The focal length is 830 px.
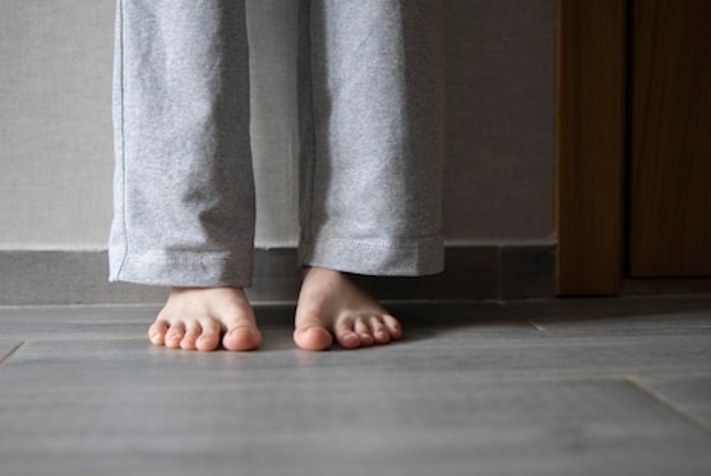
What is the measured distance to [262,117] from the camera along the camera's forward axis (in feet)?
3.59

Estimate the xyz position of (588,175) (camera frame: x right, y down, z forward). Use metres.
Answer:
(0.32, -0.09, 1.17)

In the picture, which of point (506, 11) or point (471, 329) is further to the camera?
point (506, 11)

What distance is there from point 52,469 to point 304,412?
7.4 inches

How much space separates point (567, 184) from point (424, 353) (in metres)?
0.45

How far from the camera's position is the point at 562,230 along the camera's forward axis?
3.84ft

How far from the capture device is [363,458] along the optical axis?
517mm

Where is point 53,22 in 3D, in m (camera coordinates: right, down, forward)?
(-0.39, -0.28, 1.07)

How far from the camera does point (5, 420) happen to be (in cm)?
59

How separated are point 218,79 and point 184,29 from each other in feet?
0.20

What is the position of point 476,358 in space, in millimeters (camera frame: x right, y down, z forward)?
(115, 115, 796)

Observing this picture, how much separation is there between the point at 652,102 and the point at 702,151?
0.10 m

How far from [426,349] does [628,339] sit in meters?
0.22

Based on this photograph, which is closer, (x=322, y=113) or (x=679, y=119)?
(x=322, y=113)

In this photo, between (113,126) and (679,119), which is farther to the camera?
(679,119)

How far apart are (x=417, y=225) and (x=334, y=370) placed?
8.6 inches

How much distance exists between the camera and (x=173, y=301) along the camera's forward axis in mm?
903

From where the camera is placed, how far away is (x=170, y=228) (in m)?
0.86

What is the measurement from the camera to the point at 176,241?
0.86m

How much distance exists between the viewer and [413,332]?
927 millimetres

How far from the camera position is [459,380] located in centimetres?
71
